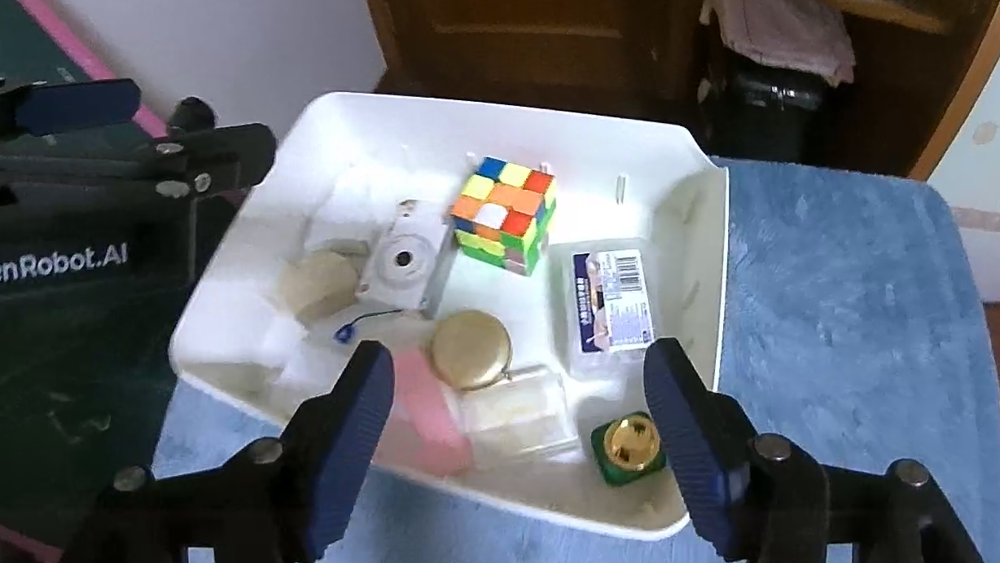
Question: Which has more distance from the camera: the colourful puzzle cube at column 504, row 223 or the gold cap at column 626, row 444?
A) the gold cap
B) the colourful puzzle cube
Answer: B

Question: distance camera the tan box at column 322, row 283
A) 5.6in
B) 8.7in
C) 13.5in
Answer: C

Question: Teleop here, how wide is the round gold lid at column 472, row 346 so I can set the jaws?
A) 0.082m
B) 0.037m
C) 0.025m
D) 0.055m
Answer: D

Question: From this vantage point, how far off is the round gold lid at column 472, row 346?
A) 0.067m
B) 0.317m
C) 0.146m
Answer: B

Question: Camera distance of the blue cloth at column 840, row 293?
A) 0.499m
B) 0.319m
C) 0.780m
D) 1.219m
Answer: B

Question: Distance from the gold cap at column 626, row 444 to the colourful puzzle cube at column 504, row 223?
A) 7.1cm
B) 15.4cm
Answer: B

